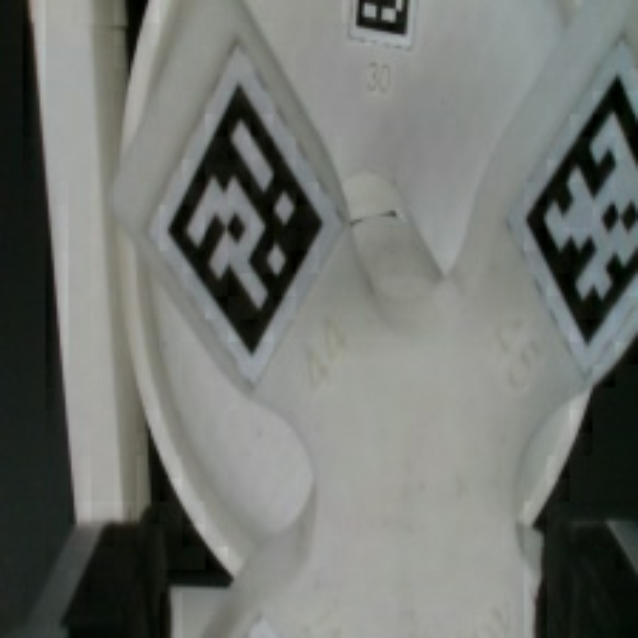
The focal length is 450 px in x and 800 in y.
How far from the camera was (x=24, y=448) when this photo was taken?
214mm

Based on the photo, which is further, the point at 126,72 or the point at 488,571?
the point at 126,72

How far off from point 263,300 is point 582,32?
2.49 inches

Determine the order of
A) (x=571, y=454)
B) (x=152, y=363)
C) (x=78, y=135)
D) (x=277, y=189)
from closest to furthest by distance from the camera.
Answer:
1. (x=277, y=189)
2. (x=78, y=135)
3. (x=152, y=363)
4. (x=571, y=454)

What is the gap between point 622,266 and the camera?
0.085 meters

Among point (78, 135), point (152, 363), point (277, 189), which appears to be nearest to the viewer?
point (277, 189)

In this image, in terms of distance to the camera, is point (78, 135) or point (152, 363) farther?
point (152, 363)

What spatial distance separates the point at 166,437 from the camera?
0.650ft

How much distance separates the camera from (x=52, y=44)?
0.157 meters

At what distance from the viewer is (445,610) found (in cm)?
9.8

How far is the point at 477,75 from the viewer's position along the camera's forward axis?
181mm

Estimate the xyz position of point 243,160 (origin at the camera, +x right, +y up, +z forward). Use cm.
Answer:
(-1.4, 1.5, 8.0)

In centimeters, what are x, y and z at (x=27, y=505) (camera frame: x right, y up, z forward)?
(-14.4, -5.3, 22.0)

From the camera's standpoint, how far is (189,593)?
0.228 meters

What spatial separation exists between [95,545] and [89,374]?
0.120 m

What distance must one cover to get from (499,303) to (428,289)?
0.015 m

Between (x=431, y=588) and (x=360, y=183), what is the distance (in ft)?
0.363

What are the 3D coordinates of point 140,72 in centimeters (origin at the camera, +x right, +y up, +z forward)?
(-6.7, 5.0, 16.5)

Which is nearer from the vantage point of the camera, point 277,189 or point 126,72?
point 277,189

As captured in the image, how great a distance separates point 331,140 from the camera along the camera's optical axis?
185 mm

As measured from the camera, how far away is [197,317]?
0.085m

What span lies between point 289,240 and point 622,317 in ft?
0.212
